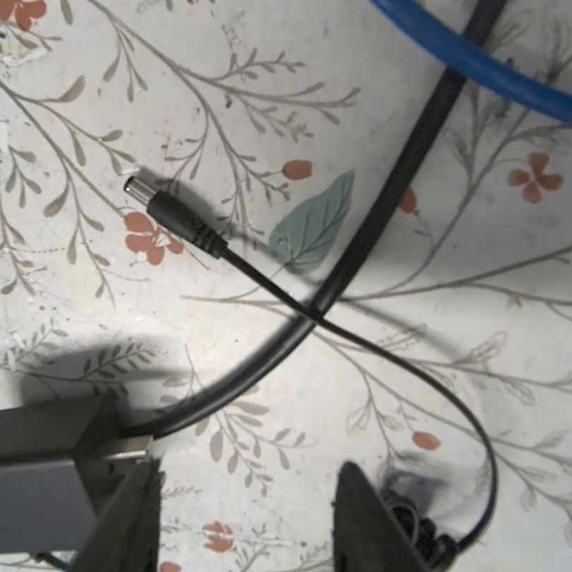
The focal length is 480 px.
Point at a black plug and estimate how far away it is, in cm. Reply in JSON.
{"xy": [174, 216], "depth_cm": 14.1}
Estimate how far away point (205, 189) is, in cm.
14.4
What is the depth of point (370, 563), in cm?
6.5
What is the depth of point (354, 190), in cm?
13.6
